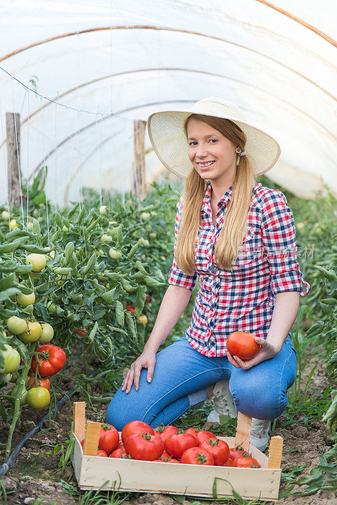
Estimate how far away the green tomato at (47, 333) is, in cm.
183.7
